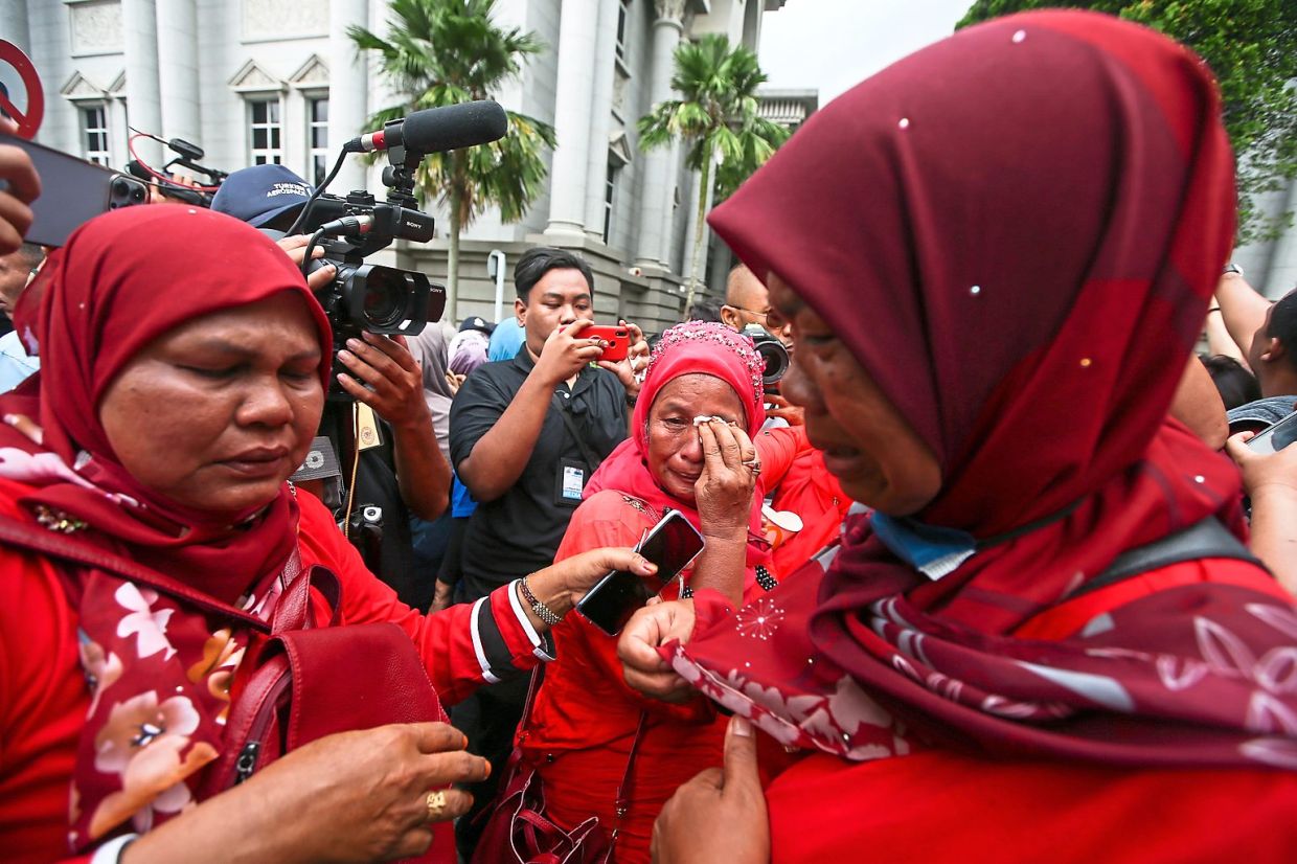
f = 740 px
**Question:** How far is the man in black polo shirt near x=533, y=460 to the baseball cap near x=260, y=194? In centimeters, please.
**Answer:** About 58.5cm

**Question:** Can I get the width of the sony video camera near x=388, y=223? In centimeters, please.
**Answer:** About 20.0cm

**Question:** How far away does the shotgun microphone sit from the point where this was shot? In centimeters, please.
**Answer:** About 91.5cm

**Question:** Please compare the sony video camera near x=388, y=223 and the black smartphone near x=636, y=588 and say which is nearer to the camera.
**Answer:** The black smartphone

